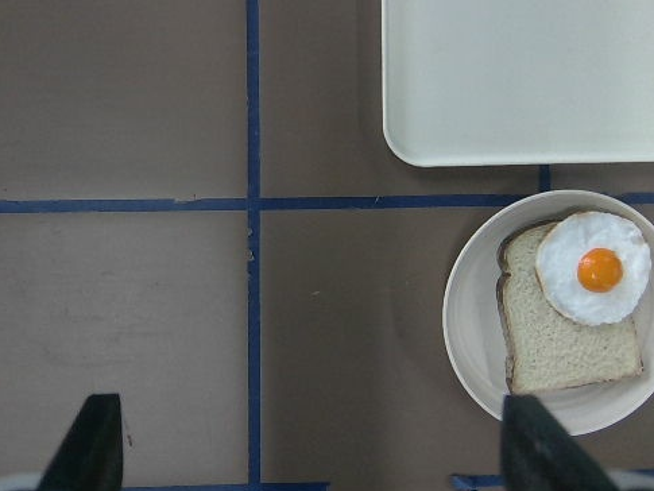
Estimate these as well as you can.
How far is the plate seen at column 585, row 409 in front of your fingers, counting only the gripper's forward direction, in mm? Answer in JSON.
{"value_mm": 333}
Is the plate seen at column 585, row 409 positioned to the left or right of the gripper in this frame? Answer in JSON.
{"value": "right"}
